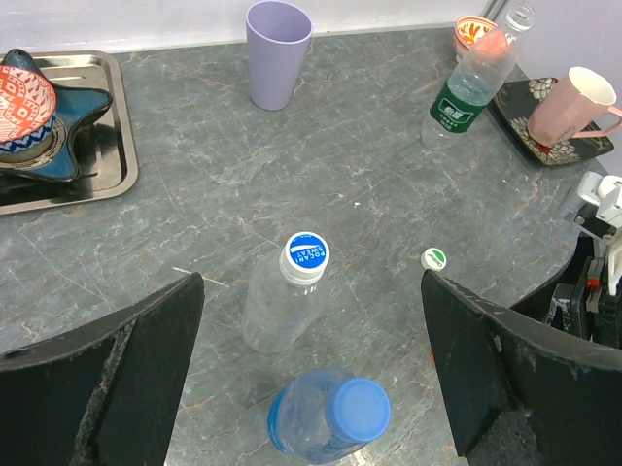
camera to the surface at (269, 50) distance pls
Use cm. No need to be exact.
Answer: 48 cm
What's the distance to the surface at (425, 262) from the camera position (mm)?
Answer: 503 mm
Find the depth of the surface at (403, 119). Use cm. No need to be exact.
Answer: 64 cm
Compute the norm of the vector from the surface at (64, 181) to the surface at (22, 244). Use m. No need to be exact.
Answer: 0.08 m
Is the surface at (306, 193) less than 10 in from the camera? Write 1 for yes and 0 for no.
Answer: 0
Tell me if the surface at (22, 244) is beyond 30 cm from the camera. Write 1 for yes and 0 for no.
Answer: 1
